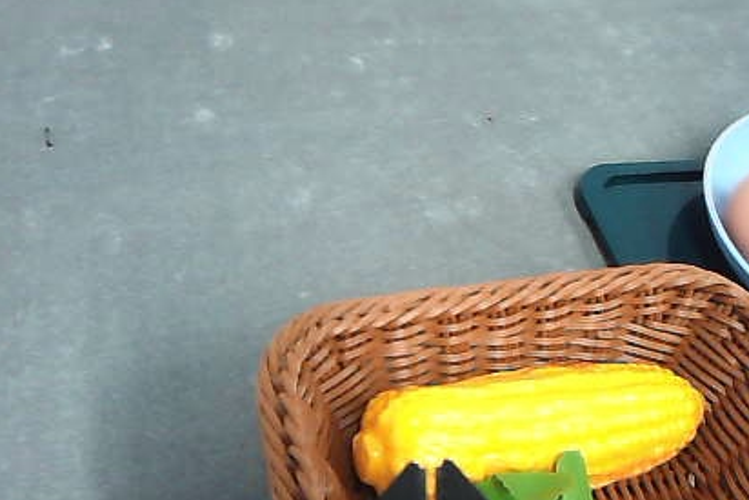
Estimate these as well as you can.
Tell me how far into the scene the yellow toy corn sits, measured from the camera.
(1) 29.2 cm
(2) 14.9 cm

(1) 29.2 cm

